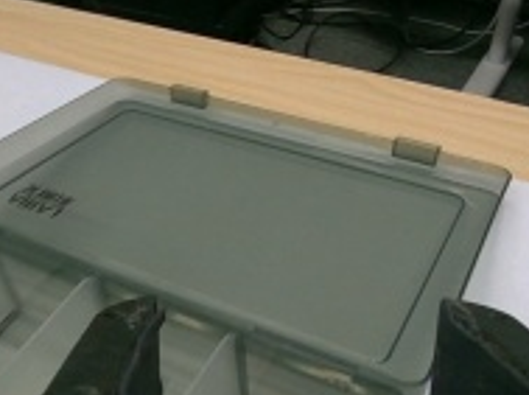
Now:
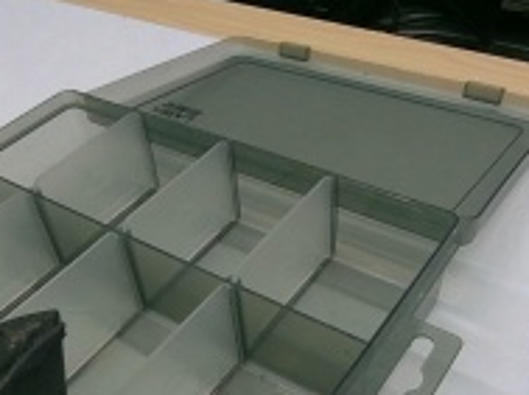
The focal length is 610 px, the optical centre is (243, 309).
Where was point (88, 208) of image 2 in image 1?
out of view
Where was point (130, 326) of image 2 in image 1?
out of view
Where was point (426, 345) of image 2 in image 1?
out of view
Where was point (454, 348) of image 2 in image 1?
out of view
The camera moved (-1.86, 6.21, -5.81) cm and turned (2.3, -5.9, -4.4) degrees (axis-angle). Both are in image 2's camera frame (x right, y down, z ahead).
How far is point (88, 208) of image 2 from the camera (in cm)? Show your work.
Same point in image 1: out of view, so can't triangulate
Depth ≈ 26.2 cm
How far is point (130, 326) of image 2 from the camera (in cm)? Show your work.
Same point in image 1: out of view, so can't triangulate
Depth ≈ 23.5 cm
